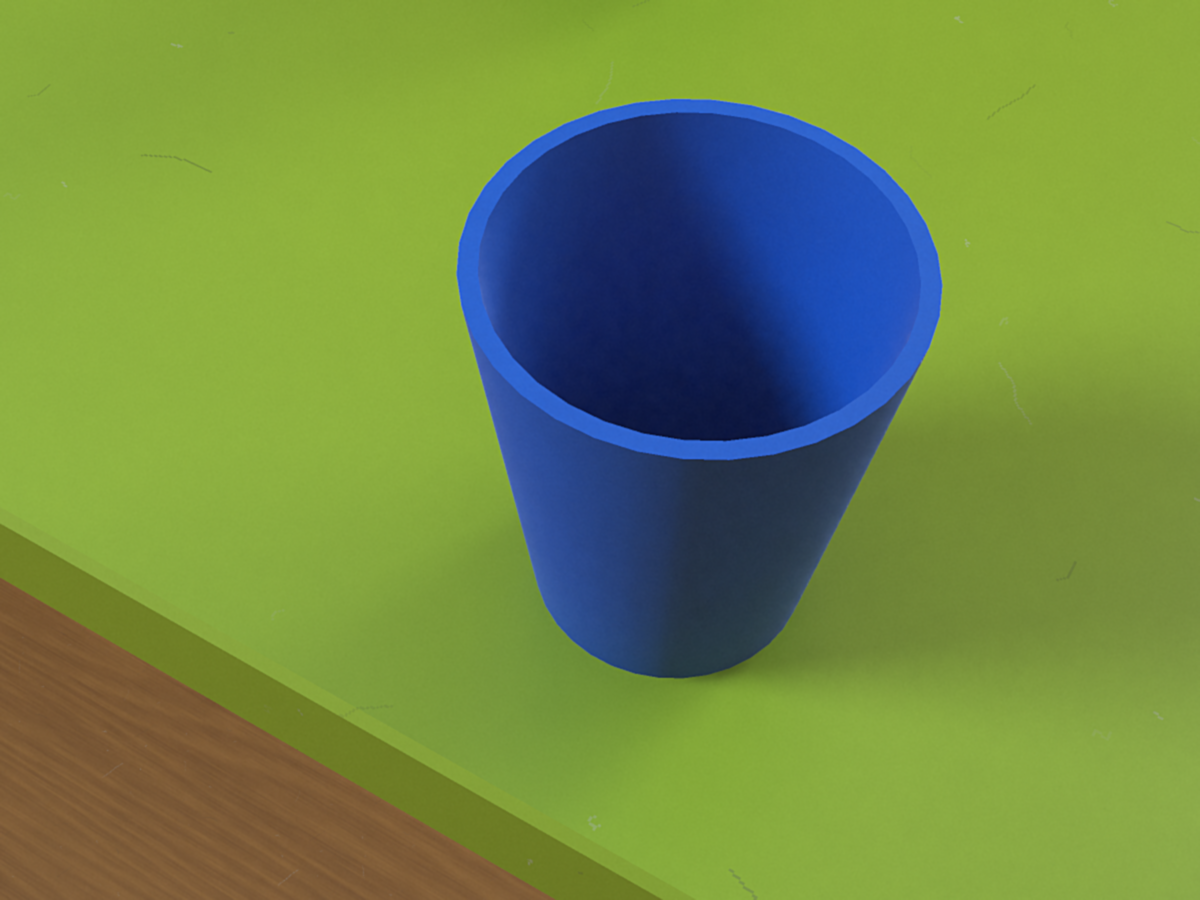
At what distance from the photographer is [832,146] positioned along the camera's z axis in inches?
10.01

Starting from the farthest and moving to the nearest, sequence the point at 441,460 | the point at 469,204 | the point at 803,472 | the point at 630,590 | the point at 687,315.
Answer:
the point at 469,204 > the point at 441,460 > the point at 687,315 > the point at 630,590 > the point at 803,472

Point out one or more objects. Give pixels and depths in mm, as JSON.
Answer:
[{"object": "cup", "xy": [690, 337], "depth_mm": 291}]

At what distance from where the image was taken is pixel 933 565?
0.303 m

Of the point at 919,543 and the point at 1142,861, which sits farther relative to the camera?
the point at 919,543

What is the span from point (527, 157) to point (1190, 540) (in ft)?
0.473

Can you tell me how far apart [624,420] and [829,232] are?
0.059m

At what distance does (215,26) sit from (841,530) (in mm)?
190

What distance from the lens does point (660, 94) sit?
14.75 inches

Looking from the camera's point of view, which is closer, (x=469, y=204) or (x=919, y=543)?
(x=919, y=543)

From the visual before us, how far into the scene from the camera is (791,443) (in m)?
0.221

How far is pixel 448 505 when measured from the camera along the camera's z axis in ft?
1.010

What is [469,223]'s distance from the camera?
0.797ft

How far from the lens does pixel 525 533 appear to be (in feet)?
0.909

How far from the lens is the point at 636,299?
284mm

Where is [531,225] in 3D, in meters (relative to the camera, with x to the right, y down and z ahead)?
(-0.010, -0.034, 0.258)

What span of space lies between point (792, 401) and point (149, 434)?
0.121m

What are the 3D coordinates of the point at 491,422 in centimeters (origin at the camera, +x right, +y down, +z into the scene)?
(-2.1, -0.5, 31.9)
